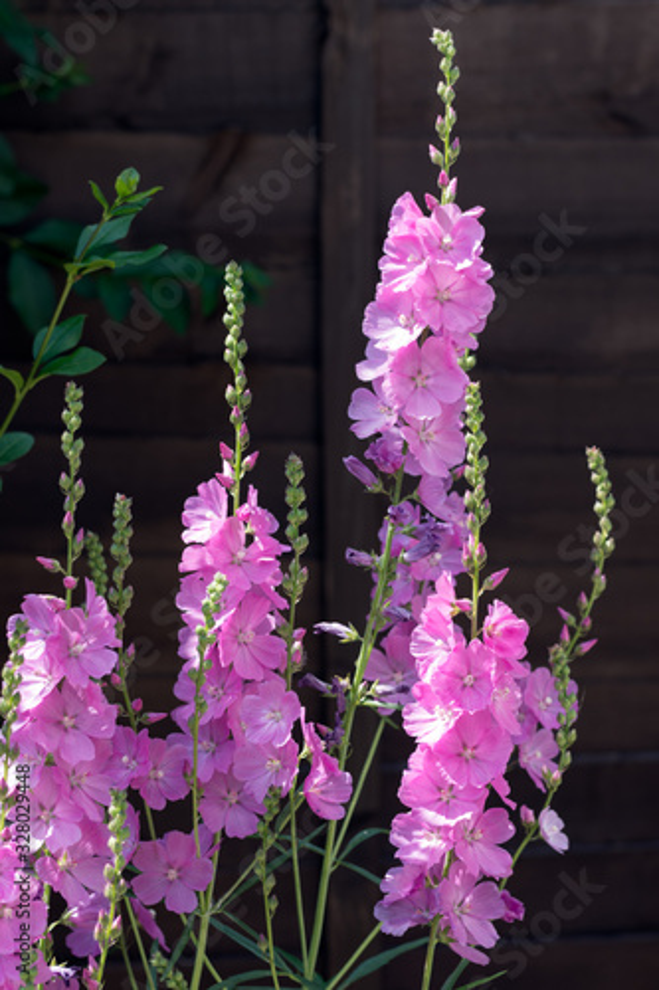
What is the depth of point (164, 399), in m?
2.87
